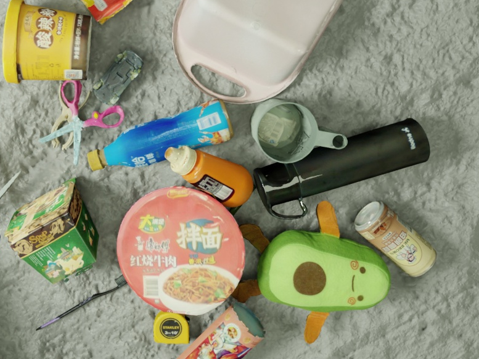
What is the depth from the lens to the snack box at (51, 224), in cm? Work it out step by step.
Edge pixels: (41, 195), (77, 274)
Real size parallel to the image plane ≈ 13.1 cm
Size in pixels = √((77 - 41)² + (274 - 195)²) = 87 px
Focal length ≈ 570 px
Distance from the camera = focal length × real size / size in pixels = 570 × 13.1 / 87 = 85.8 cm
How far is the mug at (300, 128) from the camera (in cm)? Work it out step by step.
Edge pixels: (271, 98), (342, 149)
Real size parallel to the image plane ≈ 12.5 cm
Size in pixels = √((342 - 271)² + (149 - 98)²) = 87 px
Distance from the camera = focal length × real size / size in pixels = 570 × 12.5 / 87 = 81.9 cm
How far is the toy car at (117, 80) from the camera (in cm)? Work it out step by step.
Edge pixels: (136, 53), (100, 100)
Real size parallel to the image plane ≈ 8.9 cm
Size in pixels = √((136 - 100)² + (100 - 53)²) = 59 px
Distance from the camera = focal length × real size / size in pixels = 570 × 8.9 / 59 = 86.0 cm
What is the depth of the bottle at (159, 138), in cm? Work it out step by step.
Edge pixels: (88, 165), (229, 118)
Real size parallel to the image plane ≈ 22.2 cm
Size in pixels = √((229 - 88)² + (165 - 118)²) = 149 px
Distance from the camera = focal length × real size / size in pixels = 570 × 22.2 / 149 = 84.9 cm
